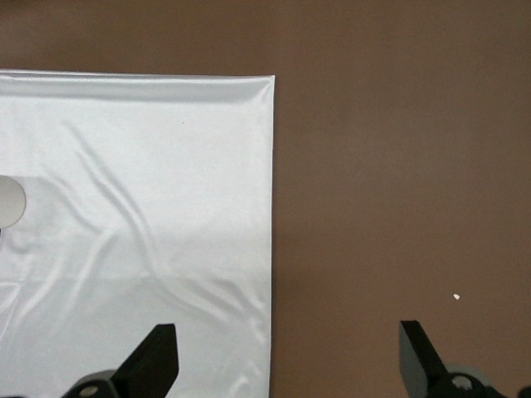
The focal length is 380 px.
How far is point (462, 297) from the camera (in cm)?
60.9
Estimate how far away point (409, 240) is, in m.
0.61
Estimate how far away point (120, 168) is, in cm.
60.9
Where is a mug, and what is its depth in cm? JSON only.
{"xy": [8, 203], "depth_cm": 59.5}
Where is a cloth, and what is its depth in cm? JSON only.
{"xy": [137, 179], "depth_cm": 60.9}
